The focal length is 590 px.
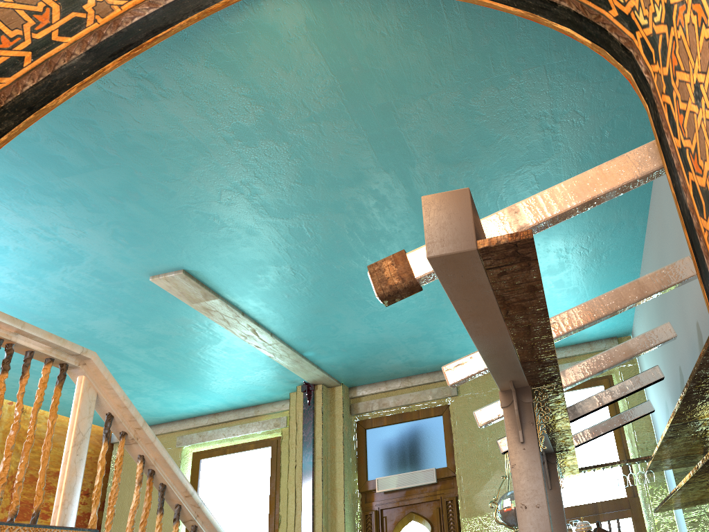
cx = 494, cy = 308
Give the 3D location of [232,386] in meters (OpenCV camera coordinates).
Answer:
(-3.82, 1.14, 8.60)

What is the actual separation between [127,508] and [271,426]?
2.52 meters

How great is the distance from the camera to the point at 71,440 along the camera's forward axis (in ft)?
12.3

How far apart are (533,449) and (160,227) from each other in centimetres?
382

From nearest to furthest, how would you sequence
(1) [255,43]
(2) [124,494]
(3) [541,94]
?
(1) [255,43]
(3) [541,94]
(2) [124,494]

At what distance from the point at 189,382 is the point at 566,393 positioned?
5.38 m

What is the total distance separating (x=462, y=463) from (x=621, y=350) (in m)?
4.67

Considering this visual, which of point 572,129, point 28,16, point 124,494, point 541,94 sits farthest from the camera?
point 124,494

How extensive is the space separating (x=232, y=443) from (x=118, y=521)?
1.95m

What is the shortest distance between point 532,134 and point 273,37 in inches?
77.4

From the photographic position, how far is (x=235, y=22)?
3.41 m

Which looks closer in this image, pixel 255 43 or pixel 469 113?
pixel 255 43

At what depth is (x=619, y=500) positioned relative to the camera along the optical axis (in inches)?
323

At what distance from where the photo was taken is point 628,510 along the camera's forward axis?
319 inches

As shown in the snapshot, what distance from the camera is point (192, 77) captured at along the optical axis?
12.2ft

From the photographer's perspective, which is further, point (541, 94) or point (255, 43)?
point (541, 94)

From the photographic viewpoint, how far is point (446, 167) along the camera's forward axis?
483 centimetres

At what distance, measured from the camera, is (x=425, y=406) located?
360 inches

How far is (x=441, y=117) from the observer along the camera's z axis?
432 centimetres

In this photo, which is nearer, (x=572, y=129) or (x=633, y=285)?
(x=633, y=285)

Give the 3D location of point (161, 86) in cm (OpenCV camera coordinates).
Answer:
(-214, -140, 373)

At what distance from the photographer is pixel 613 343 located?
8919 mm

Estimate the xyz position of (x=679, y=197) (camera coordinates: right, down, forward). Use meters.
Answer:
(0.67, -0.41, 2.17)
